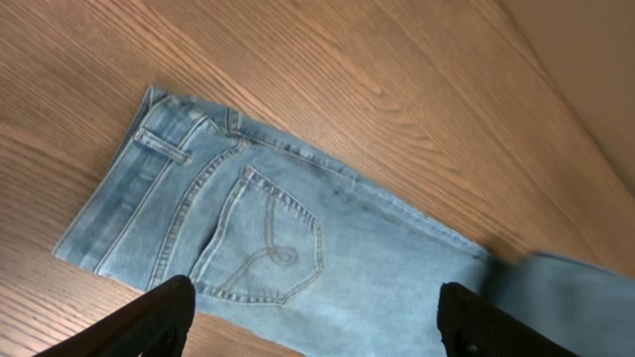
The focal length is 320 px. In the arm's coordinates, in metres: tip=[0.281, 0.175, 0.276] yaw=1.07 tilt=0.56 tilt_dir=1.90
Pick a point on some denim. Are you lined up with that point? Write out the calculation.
Denim: pixel (225, 206)
Spot straight below the gripper: (219, 199)
Offset right in the image: about 0.007 m
Offset up in the image: about -0.008 m
Image right, in the arm's axes = (cos(yaw), sin(yaw)) = (cos(1.07), sin(1.07)) = (0.480, 0.877)
Image up, in the arm's axes = (-sin(yaw), cos(yaw)) = (-0.877, 0.480)
Move = offset right * image right + offset up * image up = 0.007 * (0.480, 0.877) + (-0.008) * (-0.877, 0.480) = (0.010, 0.002) m
Goal = tip + move = (0.281, 0.175) + (0.010, 0.002) = (0.291, 0.177) m
Length of the move = sqrt(0.010^2 + 0.002^2) = 0.010 m
Lined up (within 0.02 m)? 0.010 < 0.02, so yes
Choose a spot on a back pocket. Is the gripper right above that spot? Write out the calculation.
Back pocket: pixel (259, 263)
Spot straight below the gripper: (219, 199)
Offset right in the image: about 0.043 m
Offset up in the image: about -0.074 m
Image right, in the arm's axes = (cos(yaw), sin(yaw)) = (cos(1.07), sin(1.07)) = (0.480, 0.877)
Image up, in the arm's axes = (-sin(yaw), cos(yaw)) = (-0.877, 0.480)
Move = offset right * image right + offset up * image up = 0.043 * (0.480, 0.877) + (-0.074) * (-0.877, 0.480) = (0.086, 0.002) m
Goal = tip + move = (0.281, 0.175) + (0.086, 0.002) = (0.367, 0.177) m
Length of the move = sqrt(0.086^2 + 0.002^2) = 0.086 m
Lined up (within 0.02 m)? 0.086 >= 0.02, so no
